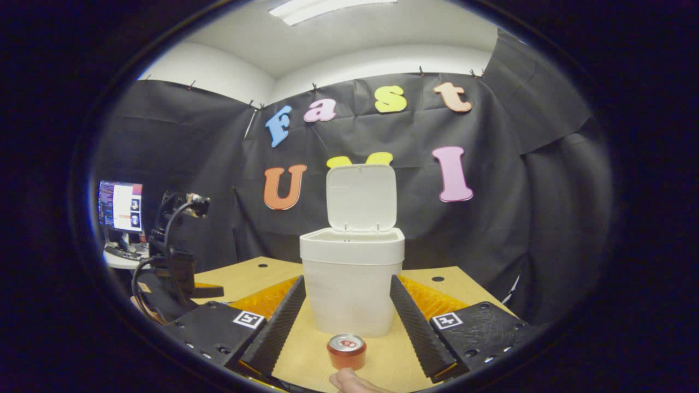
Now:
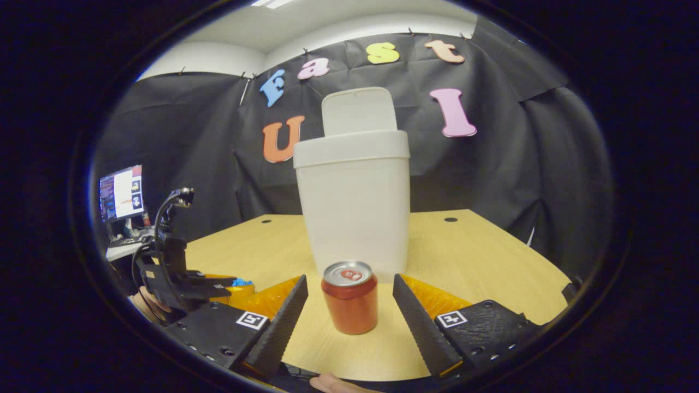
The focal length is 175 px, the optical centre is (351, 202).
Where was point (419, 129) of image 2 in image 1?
[417, 193]
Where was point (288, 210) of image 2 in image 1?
[284, 257]
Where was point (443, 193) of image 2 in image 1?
[434, 253]
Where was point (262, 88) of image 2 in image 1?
[267, 124]
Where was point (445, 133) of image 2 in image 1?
[442, 198]
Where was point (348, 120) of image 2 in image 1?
[351, 199]
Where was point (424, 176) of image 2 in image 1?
[417, 240]
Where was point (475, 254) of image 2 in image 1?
hidden
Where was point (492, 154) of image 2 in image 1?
[486, 215]
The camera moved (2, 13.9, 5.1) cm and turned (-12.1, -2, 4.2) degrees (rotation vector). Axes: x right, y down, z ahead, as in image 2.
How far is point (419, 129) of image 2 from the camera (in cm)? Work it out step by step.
In image 1: (417, 193)
Lens distortion: too large to triangulate
Estimated depth ≈ 70.2 cm
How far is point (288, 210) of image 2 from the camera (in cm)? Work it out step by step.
In image 1: (284, 257)
Lens distortion: too large to triangulate
Estimated depth ≈ 100.2 cm
